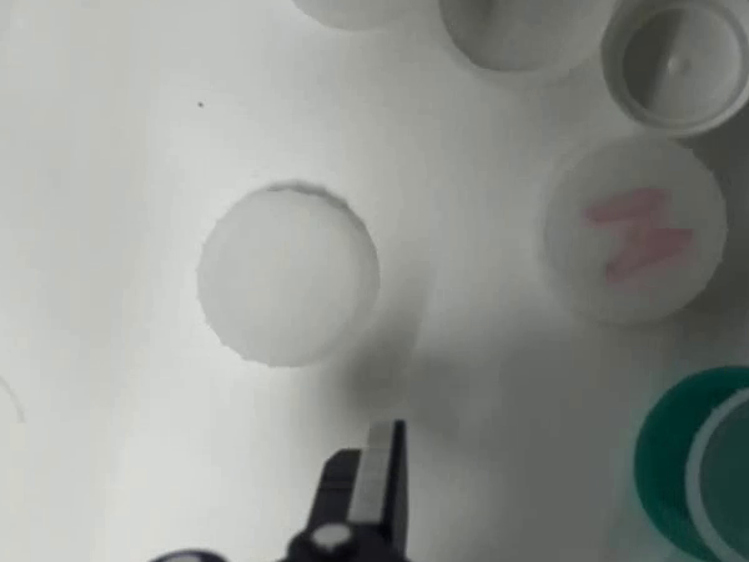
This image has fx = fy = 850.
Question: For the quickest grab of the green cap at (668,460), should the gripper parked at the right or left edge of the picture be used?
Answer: Right

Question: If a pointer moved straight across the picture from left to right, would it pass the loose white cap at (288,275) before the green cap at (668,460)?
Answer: Yes

